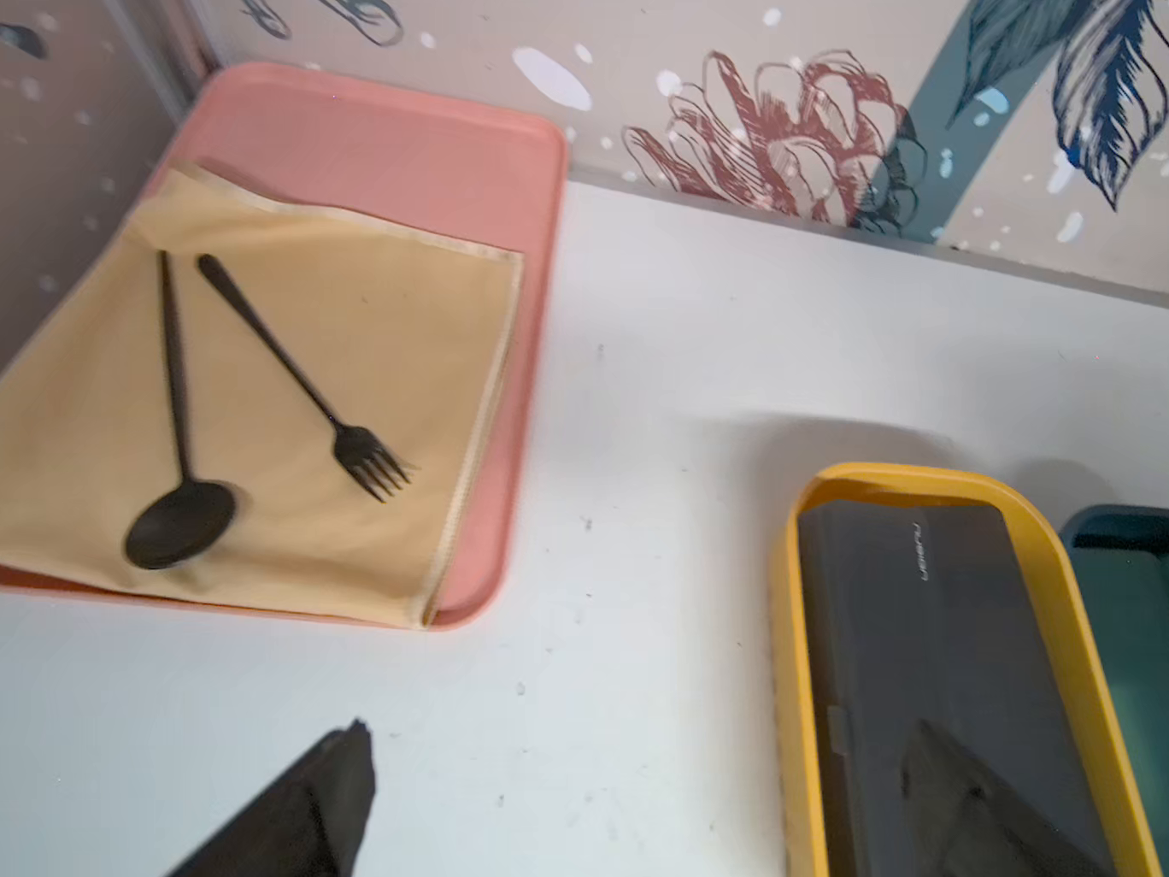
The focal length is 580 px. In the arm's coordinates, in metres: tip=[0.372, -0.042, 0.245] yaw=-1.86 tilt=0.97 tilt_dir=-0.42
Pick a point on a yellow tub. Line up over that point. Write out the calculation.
Yellow tub: pixel (794, 680)
Going straight down, the gripper lands at: (554, 751)
Error right in the image ≈ 0.112 m
Error up in the image ≈ 0.028 m
Image right, in the arm's axes = (cos(yaw), sin(yaw)) = (cos(-1.86), sin(-1.86)) = (-0.285, -0.958)
Image up, in the arm's axes = (-sin(yaw), cos(yaw)) = (0.958, -0.285)
Move = error right · image right + error up · image up = 0.112 · (-0.285, -0.958) + 0.028 · (0.958, -0.285) = (-0.005, -0.115) m
New position = tip + move = (0.372, -0.042) + (-0.005, -0.115) = (0.367, -0.157) m
Distance to move = √((-0.005)² + (-0.115)²) = 0.115 m
Lined up already (within 0.02 m)? 0.115 ≥ 0.02, so no
